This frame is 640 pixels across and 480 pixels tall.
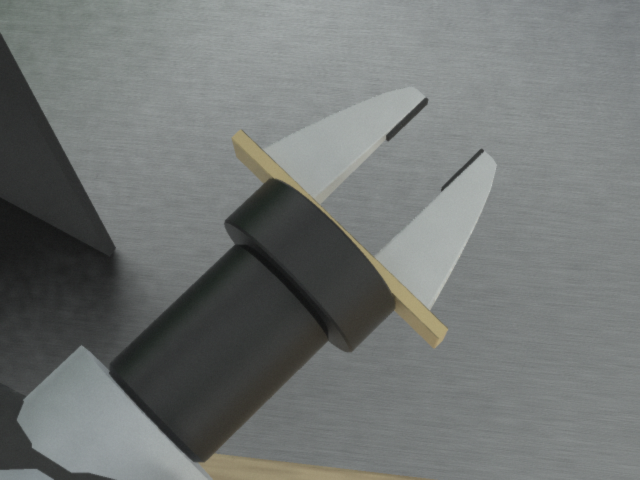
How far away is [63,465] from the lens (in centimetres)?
43.0

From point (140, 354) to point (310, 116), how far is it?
118.2cm

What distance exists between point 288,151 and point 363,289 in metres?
0.072

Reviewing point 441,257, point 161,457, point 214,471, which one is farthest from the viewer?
point 214,471

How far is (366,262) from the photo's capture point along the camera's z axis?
1.497ft

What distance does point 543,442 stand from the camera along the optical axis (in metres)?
1.405

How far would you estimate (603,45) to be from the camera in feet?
5.365

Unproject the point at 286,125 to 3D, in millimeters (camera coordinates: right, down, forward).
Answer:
(-45, -155, 1617)

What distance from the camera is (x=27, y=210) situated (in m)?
1.578

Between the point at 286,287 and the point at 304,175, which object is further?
the point at 304,175

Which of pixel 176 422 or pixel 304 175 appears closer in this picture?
pixel 176 422

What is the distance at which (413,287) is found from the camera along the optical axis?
0.477 metres

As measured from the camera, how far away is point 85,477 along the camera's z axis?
1.405 ft

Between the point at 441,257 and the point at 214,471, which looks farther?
the point at 214,471

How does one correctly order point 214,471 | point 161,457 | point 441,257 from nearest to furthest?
1. point 161,457
2. point 441,257
3. point 214,471

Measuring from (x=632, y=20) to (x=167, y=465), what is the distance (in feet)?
4.471

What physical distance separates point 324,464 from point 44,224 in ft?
1.630

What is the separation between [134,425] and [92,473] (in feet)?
0.074

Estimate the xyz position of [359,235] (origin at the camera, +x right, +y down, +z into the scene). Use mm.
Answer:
(51, -6, 1538)

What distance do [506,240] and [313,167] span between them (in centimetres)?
105.7

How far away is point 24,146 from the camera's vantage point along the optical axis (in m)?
1.338

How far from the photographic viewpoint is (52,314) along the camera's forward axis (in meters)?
1.522

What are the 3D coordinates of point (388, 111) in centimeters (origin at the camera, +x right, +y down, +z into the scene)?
(2.9, -5.4, 50.1)
